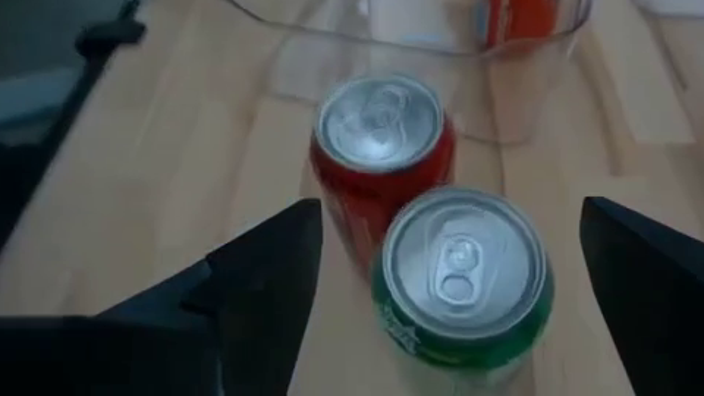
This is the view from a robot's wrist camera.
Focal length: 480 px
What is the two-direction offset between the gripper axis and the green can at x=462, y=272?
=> right by 1.1 centimetres, down by 4.2 centimetres
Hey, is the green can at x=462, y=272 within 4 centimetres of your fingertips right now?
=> nope
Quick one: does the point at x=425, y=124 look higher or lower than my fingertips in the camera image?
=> higher
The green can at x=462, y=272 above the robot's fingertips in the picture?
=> nope
